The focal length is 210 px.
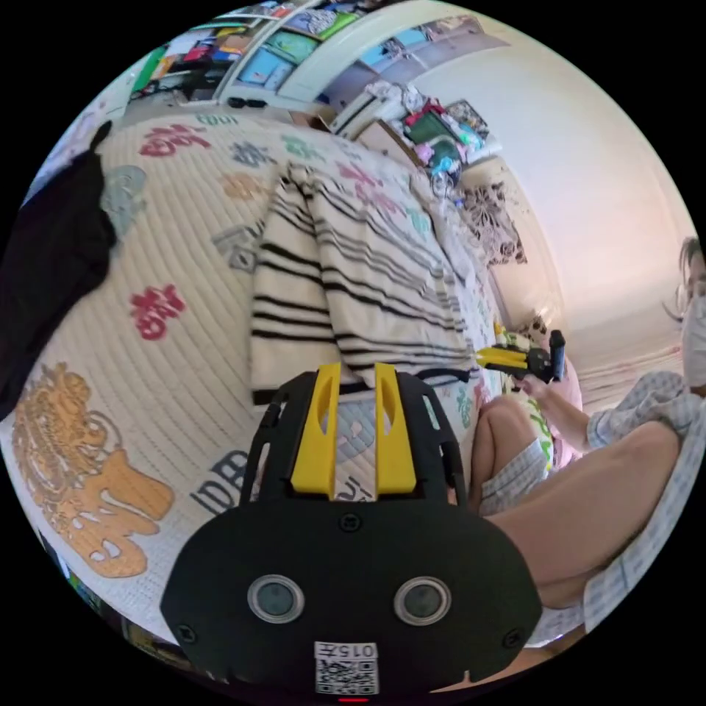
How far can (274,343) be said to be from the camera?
0.19 metres

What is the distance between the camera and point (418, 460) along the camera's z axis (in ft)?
0.22

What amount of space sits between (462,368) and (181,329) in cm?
54.8

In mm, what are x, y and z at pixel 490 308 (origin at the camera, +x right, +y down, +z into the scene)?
(877, -335, 1146)

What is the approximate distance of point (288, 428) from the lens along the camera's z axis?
0.08m

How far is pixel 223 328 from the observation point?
0.17 m

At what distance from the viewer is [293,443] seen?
0.241 ft

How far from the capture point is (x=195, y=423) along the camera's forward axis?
0.14m

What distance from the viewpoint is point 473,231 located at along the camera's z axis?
45.48 inches

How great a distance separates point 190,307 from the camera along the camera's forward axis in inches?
5.84

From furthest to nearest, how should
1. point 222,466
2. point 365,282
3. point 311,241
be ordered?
point 365,282
point 311,241
point 222,466

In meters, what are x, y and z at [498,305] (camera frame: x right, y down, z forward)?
(1.292, -0.493, 1.559)

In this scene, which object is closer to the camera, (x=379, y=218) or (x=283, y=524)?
(x=283, y=524)

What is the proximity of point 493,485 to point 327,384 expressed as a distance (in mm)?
623

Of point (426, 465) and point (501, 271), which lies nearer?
point (426, 465)

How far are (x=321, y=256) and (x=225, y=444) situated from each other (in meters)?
0.23

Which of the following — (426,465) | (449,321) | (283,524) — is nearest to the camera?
(283,524)

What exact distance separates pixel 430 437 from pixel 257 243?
0.806ft

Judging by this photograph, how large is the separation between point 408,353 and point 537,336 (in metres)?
1.86

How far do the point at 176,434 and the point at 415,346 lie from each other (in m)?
0.34

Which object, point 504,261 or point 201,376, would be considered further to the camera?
point 504,261

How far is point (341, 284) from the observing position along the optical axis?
0.24 m

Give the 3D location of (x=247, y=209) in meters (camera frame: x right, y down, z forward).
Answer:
(-0.131, -0.183, 0.189)
